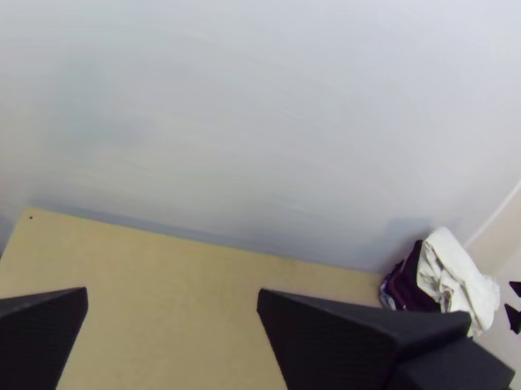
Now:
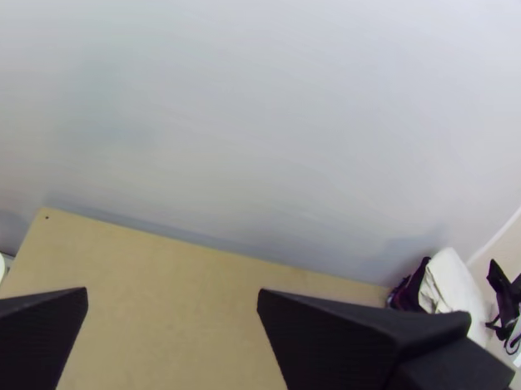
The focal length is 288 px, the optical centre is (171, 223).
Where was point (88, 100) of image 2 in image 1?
[68, 96]
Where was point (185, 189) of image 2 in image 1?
[169, 182]
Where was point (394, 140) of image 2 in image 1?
[382, 125]
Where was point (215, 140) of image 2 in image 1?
[197, 132]
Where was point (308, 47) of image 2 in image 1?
[289, 34]
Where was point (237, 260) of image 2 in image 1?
[226, 253]
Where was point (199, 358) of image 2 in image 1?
[191, 354]
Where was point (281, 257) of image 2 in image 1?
[271, 248]
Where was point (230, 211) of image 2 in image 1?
[217, 203]
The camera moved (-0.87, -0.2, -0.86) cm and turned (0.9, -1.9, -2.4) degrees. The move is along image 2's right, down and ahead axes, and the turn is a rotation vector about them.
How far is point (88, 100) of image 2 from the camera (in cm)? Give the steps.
In image 1: (68, 96)
Lens distortion: too large to triangulate
Depth by eye ~ 44.2 cm
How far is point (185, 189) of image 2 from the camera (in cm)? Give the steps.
In image 1: (169, 182)
Lens distortion: small
Without the rotation = (169, 182) rotated by (-0.9, 1.9, 2.4) degrees = (180, 187)
Disparity in x = 180 - 185 = -5 px, too small to triangulate
Depth by eye ~ 57.2 cm
